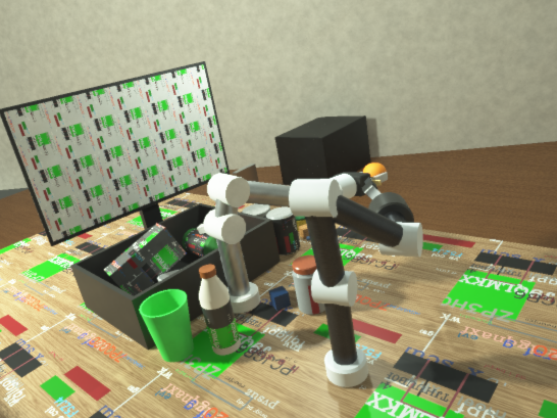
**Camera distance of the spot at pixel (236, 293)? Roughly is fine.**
around 100 centimetres

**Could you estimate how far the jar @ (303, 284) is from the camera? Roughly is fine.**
around 92 centimetres

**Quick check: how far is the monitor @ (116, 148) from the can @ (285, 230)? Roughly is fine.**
around 52 centimetres

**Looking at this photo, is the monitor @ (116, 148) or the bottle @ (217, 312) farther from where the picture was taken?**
the monitor

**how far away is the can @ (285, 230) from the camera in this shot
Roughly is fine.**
around 118 centimetres

